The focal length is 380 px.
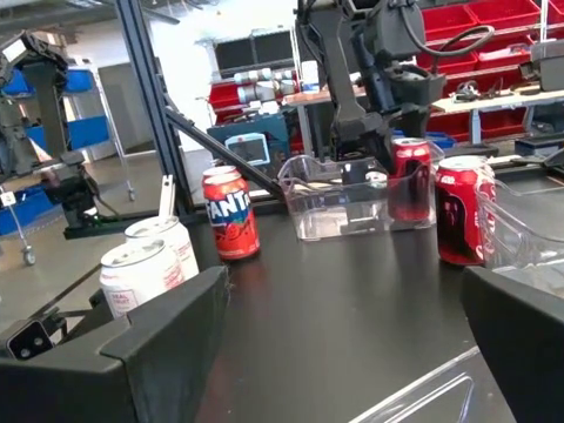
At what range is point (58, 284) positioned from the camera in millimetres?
2680

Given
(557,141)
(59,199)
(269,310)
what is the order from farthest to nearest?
(59,199) → (557,141) → (269,310)

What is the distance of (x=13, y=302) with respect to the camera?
253.2cm

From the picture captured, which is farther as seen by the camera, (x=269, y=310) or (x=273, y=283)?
(x=273, y=283)

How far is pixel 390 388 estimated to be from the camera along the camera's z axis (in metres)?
0.29

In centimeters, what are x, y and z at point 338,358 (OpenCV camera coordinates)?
(5.2, 13.3, 33.9)

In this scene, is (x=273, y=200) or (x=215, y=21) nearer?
(x=273, y=200)

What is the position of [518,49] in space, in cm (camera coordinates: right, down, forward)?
(190.1, -129.9, 290.7)

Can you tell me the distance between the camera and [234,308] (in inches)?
17.89

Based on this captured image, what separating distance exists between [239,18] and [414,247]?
11.696 feet

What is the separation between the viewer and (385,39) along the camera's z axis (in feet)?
1.49

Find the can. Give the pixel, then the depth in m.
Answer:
(409, 176), 0.530 m

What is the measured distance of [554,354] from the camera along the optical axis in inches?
2.68

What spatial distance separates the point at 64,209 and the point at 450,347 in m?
0.83

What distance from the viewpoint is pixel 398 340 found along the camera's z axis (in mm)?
346

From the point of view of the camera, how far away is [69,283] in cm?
266.9

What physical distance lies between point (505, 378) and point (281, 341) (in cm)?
31.4

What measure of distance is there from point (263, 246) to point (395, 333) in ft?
0.99
